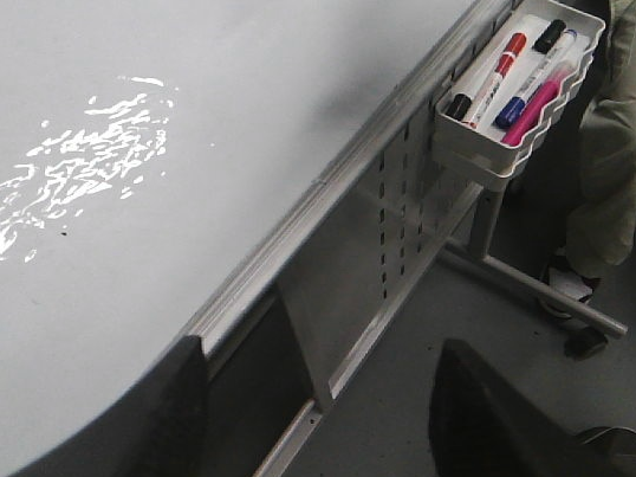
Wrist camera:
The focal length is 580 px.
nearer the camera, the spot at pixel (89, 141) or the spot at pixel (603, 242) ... spot at pixel (89, 141)
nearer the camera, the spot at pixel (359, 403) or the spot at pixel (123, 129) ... spot at pixel (123, 129)
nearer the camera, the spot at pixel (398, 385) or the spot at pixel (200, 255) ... spot at pixel (200, 255)
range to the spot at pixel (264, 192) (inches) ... 11.1
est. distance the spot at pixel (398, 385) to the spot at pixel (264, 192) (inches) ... 36.4
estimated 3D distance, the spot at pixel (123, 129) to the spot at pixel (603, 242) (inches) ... 37.8
